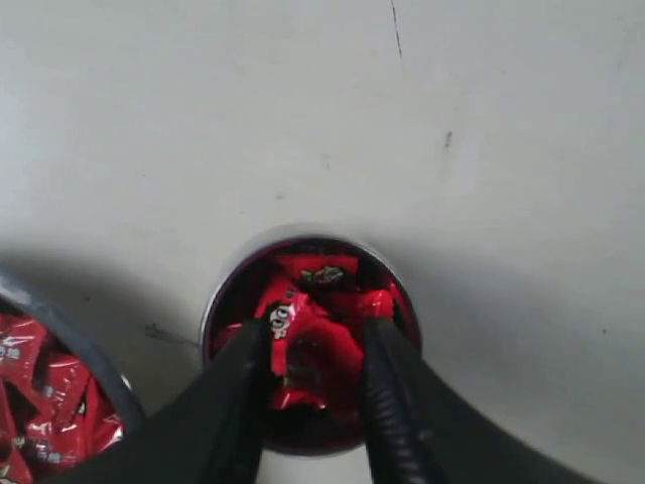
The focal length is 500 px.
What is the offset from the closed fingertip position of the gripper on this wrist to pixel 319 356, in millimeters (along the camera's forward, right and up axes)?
(24, 0, -8)

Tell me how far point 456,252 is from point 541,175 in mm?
55

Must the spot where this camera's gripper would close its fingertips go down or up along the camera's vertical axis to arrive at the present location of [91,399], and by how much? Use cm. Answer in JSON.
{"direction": "down", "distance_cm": 3.8}

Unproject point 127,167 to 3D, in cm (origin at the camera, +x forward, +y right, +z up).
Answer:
(21.9, -8.5, 2.3)

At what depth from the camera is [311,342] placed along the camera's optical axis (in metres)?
0.144

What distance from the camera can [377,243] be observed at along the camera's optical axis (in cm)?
22.8

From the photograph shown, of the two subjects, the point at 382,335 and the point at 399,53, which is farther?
the point at 399,53

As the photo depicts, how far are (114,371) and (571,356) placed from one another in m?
0.201

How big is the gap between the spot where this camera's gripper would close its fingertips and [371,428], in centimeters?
2.2

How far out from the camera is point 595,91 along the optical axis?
0.238 metres

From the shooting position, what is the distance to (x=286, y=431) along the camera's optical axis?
15.0 centimetres

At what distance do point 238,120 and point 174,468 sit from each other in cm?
18.0

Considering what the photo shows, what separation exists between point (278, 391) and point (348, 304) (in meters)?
0.036

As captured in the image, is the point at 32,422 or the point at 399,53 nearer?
the point at 32,422

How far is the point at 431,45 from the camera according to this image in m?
0.232

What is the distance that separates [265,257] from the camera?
0.491 feet

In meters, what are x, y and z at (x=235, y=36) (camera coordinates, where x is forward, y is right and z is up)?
(0.224, -0.038, 0.083)

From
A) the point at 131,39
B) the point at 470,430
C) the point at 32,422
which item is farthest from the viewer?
the point at 131,39

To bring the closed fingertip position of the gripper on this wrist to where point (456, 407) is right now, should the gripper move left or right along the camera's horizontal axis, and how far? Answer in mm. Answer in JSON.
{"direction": "right", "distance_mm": 22}

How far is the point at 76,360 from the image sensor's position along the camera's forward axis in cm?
19.4

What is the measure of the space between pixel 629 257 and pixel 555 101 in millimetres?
82

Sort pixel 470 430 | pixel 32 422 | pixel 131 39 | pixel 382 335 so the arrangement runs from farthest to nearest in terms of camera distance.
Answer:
pixel 131 39 → pixel 32 422 → pixel 382 335 → pixel 470 430

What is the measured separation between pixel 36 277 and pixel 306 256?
0.132 metres

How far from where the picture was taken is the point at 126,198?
0.219 meters

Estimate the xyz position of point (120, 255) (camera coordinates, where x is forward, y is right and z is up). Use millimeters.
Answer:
(218, -88, -15)

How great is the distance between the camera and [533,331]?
234 millimetres

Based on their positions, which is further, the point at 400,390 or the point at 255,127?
the point at 255,127
